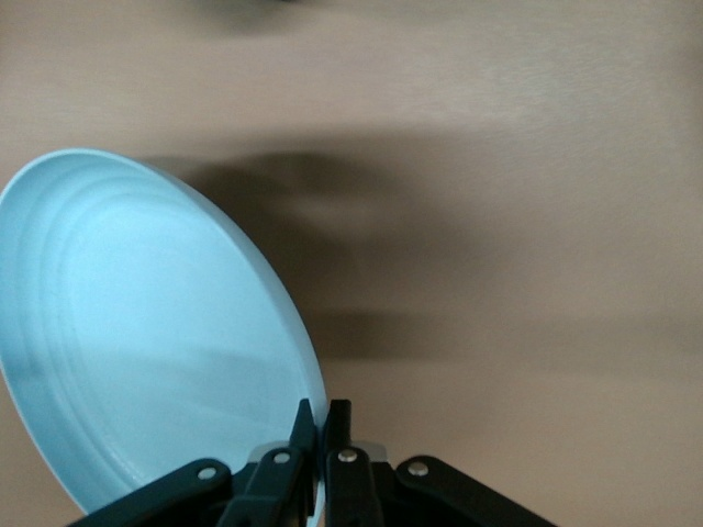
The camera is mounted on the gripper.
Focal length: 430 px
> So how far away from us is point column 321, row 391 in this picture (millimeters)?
162 mm
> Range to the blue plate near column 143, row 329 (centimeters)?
19.6 cm
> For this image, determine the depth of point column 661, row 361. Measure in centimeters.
21.9 cm
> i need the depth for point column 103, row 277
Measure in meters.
0.192 m
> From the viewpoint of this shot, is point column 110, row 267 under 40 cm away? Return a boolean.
true
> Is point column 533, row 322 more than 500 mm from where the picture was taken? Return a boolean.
false
